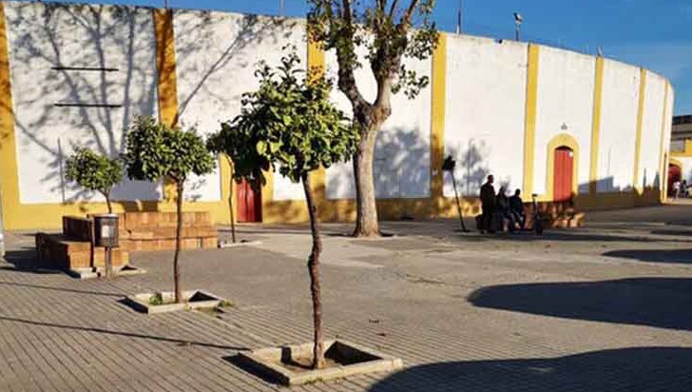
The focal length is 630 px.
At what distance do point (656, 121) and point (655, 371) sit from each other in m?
35.1

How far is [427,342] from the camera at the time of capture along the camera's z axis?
7.00 metres

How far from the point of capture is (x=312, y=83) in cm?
596

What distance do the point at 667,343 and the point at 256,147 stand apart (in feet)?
16.3

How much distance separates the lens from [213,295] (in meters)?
9.58

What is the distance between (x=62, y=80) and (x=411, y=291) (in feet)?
51.2

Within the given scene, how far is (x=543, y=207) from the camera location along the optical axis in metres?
21.6

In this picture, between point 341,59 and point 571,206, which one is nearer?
point 341,59

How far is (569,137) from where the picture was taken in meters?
30.2

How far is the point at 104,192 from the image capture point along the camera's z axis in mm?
15948

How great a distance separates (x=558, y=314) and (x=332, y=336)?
127 inches

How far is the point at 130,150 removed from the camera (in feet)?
31.6

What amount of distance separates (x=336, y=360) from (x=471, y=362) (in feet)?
4.53

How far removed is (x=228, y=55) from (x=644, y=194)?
1037 inches

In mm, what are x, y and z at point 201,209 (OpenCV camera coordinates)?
(-5033, 488, 22194)

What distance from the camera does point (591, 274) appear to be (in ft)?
38.5

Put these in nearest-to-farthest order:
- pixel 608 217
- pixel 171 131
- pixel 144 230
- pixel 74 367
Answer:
pixel 74 367 → pixel 171 131 → pixel 144 230 → pixel 608 217

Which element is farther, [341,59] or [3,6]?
[3,6]

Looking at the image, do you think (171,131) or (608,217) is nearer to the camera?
(171,131)

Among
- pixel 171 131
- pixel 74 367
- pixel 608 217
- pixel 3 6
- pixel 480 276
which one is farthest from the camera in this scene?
pixel 608 217

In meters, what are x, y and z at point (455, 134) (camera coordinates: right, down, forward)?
(4.71, -2.63, 26.91)

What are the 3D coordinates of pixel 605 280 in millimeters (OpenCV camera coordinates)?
(4675, 1512, 11091)

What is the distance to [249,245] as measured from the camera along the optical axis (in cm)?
1647
